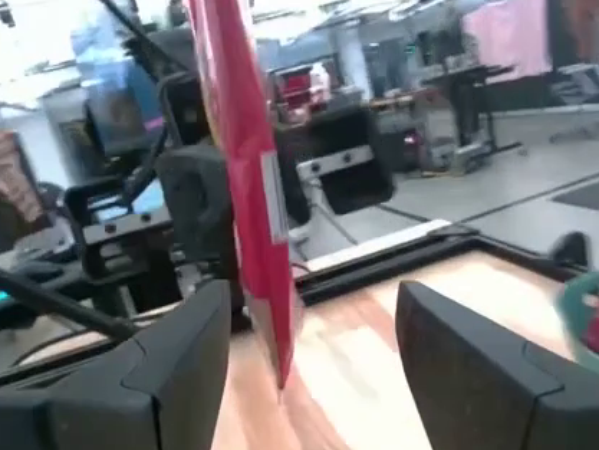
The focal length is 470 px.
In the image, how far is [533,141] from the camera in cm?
488.9

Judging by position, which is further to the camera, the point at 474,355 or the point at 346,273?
the point at 346,273

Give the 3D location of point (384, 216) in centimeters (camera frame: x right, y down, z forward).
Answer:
(69.9, -7.3, 392.0)

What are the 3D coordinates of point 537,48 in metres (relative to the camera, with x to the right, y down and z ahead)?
(2.372, -1.767, 4.732)

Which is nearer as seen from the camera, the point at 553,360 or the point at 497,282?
the point at 553,360

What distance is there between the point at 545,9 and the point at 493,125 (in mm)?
1180

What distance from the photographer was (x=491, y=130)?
4.935 metres

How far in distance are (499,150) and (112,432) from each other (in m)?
5.275

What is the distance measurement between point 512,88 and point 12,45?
4671mm

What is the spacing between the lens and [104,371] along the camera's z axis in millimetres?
63

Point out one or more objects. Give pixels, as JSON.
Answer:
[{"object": "bag", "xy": [244, 177]}]

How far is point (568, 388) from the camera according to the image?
0.202 feet

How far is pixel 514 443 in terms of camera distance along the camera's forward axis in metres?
0.064

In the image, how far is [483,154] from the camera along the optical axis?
469.5cm

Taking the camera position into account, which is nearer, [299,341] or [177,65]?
[177,65]

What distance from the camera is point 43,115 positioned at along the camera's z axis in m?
3.575

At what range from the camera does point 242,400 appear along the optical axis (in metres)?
0.488

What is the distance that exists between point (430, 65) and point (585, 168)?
1.911 metres
